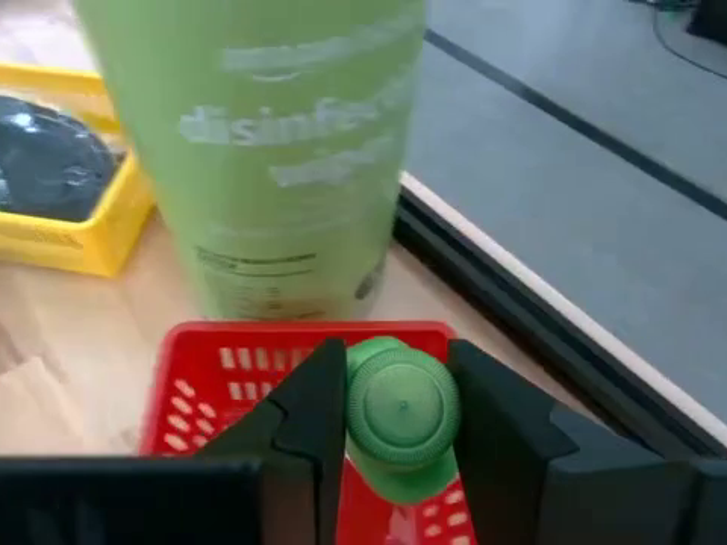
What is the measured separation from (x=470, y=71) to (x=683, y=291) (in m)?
1.032

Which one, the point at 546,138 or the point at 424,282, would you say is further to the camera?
the point at 546,138

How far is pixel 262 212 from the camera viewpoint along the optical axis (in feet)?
0.533

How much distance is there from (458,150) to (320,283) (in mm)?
1430

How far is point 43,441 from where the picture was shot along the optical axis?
0.702ft

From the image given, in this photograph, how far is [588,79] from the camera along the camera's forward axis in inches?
70.28

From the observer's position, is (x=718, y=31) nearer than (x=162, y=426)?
No

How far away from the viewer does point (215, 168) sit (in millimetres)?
146

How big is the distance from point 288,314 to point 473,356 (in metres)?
0.134

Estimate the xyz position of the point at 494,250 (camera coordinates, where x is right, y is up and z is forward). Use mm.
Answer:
(74, 12, 279)

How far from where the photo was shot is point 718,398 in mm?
1105

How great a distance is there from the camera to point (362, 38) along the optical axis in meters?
0.126

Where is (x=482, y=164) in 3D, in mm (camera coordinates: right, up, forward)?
(362, 331, 1510)

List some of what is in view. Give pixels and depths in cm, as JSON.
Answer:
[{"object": "small green bottle", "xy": [399, 407], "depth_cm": 8.8}]

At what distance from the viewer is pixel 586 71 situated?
1817 mm

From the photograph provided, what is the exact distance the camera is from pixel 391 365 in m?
0.090

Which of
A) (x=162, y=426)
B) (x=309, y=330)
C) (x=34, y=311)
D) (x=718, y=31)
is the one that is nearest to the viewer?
(x=162, y=426)

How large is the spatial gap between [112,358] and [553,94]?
1.814m
